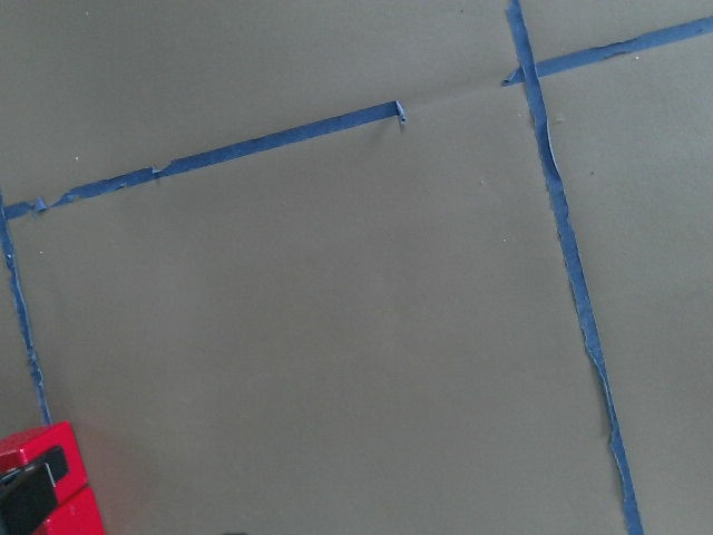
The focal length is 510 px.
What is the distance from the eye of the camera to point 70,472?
1.179 ft

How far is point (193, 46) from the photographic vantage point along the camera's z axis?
36.8 centimetres

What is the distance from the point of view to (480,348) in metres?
0.353

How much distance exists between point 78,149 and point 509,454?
0.376 meters

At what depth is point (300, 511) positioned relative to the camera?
14.45 inches

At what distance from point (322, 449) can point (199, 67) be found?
0.286 meters

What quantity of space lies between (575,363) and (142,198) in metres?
0.325

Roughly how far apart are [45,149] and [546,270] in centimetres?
37.1

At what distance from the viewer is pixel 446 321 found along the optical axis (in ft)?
1.165

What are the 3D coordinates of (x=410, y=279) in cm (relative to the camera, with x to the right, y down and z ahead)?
(3.6, 0.9, 35.7)

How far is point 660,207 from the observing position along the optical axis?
1.116 feet

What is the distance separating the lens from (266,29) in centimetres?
36.3

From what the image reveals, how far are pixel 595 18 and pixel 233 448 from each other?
1.271 feet

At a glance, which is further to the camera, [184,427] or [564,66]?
[184,427]

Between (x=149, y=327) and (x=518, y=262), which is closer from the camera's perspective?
(x=518, y=262)

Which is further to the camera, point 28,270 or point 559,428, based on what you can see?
point 28,270

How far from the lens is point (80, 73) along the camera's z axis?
376mm

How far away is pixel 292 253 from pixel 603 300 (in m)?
0.214

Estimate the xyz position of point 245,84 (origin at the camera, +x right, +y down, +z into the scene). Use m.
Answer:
(-0.080, -0.129, 0.365)

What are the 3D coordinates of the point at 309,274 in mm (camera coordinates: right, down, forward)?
(-34, 6, 363)

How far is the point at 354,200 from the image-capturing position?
359 mm
